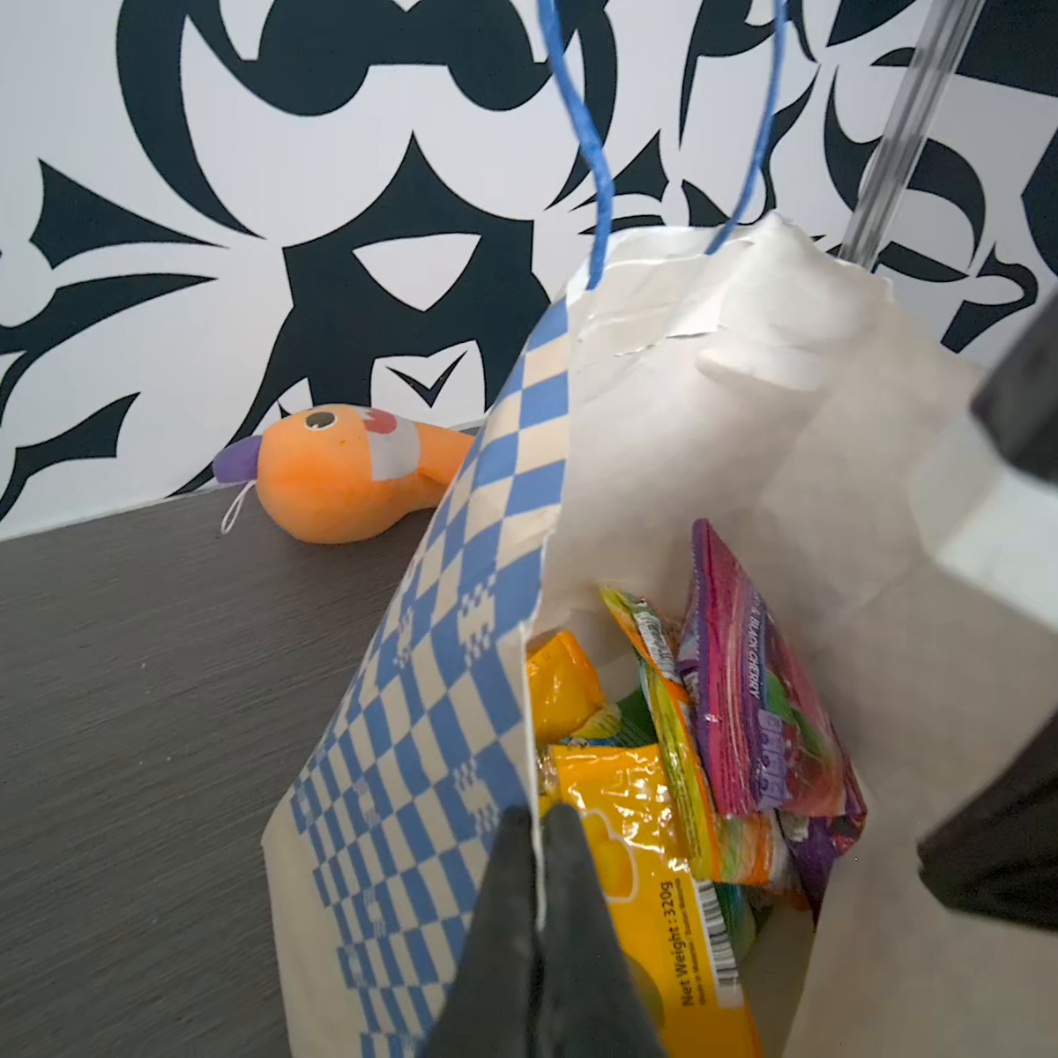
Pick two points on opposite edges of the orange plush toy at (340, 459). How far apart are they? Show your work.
Physical size ≈ 9.9 cm
Opposite edges: (318, 542), (355, 407)
Apparent size = sqrt((355 - 318)^2 + (542 - 407)^2) = 140 px
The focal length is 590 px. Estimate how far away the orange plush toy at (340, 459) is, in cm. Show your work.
Distance from the camera = focal length * physical size / apparent size = 590 * 9.9 / 140 = 41.7 cm
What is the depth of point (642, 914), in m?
0.217
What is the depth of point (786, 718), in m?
0.258
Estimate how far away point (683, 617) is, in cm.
29.3
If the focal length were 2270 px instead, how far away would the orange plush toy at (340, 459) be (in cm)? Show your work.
Distance from the camera = focal length * physical size / apparent size = 2270 * 9.9 / 140 = 160.5 cm
